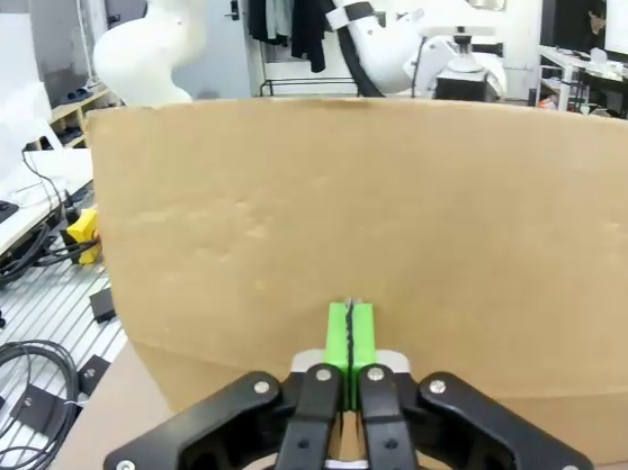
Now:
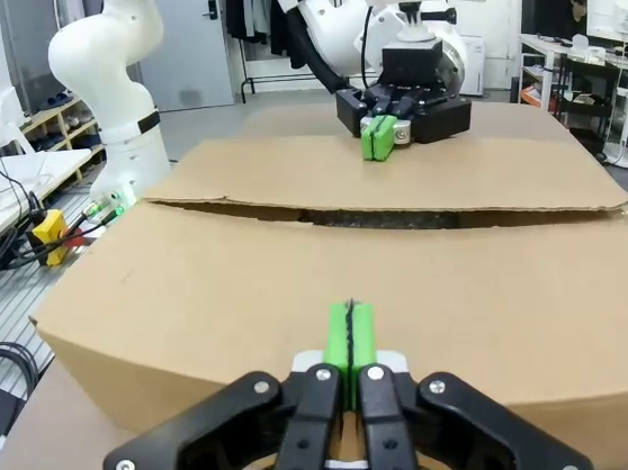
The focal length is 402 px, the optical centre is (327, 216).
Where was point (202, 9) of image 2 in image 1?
[224, 9]
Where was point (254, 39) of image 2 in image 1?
[276, 42]
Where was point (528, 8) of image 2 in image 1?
[547, 20]
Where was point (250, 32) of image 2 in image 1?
[271, 34]
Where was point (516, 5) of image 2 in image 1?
[535, 16]
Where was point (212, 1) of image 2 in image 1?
[234, 2]
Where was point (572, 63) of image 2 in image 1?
[590, 77]
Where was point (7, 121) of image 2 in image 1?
[37, 117]
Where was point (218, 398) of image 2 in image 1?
on the gripper
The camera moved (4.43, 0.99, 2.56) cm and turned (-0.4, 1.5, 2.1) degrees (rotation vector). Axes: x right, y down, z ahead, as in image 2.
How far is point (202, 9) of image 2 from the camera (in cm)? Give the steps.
Same point in image 1: (224, 9)
Lens distortion: too large to triangulate
Depth ≈ 325.5 cm
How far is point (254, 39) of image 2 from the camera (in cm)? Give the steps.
Same point in image 1: (276, 42)
Lens distortion: too large to triangulate
Depth ≈ 350.5 cm
